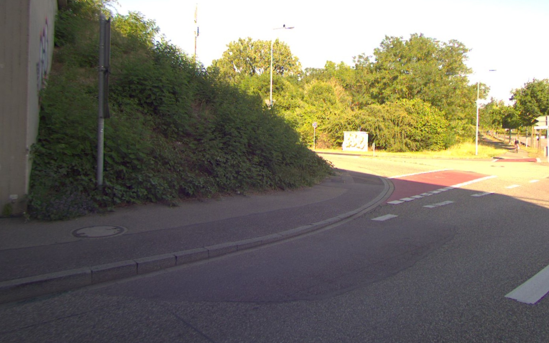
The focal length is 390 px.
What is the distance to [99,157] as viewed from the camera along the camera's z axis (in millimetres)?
7457

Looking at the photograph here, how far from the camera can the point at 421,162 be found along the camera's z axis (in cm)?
2484

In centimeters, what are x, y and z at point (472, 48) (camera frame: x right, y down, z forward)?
(2529, -1505, 4917)

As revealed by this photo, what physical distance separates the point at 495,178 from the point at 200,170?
12.4 m

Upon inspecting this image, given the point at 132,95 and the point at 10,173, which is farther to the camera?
the point at 132,95

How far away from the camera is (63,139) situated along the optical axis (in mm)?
7557

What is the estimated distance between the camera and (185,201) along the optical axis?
797 cm

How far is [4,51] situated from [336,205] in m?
6.83

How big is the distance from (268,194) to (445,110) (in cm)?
3885

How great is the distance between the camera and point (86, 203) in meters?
6.77

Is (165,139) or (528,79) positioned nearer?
(165,139)

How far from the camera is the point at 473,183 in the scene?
13.8 meters

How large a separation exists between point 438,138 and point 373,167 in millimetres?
26386

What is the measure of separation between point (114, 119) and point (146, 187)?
1.57 metres

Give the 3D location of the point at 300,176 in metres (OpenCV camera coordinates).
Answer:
(0.79, 0.14, 12.03)

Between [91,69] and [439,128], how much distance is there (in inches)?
1463

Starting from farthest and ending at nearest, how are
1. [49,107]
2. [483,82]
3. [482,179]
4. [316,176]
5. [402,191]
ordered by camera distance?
[483,82]
[482,179]
[316,176]
[402,191]
[49,107]

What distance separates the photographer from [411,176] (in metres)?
15.8

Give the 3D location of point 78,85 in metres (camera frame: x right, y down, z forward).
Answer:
(-5.45, -2.30, 10.73)

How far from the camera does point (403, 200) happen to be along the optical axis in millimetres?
10018

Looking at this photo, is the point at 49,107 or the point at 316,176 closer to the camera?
the point at 49,107

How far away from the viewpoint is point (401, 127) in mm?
41247

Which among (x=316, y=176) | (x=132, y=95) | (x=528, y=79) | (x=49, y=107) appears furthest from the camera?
(x=528, y=79)
